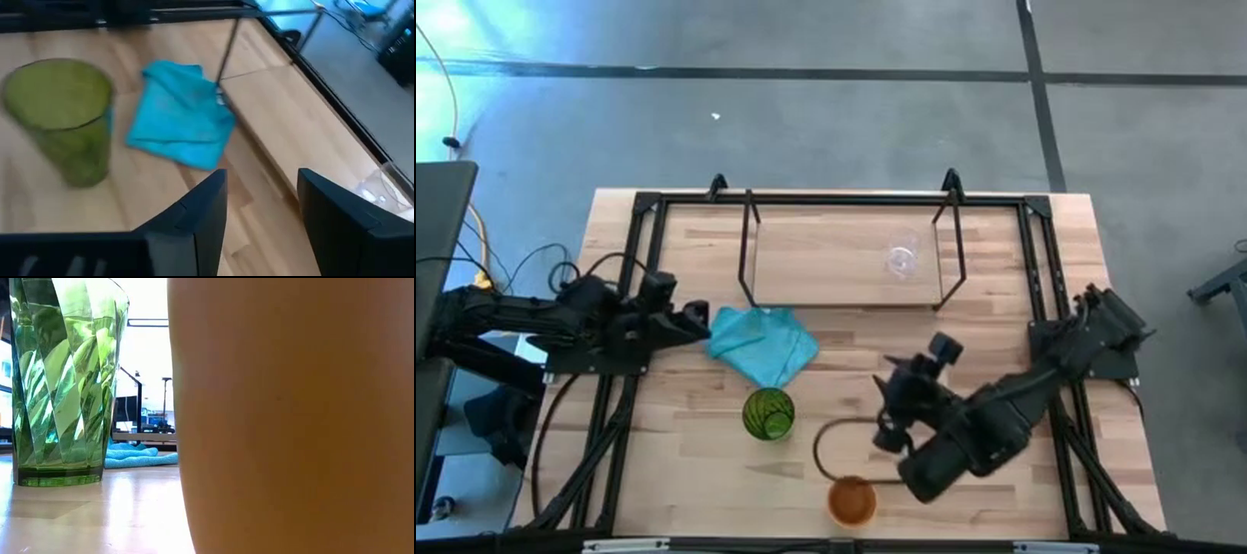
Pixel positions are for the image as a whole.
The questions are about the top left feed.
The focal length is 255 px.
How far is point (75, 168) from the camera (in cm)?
29.4
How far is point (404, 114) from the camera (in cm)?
235.3
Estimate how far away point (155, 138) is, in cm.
40.6
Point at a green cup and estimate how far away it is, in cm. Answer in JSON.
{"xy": [60, 120], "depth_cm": 29.0}
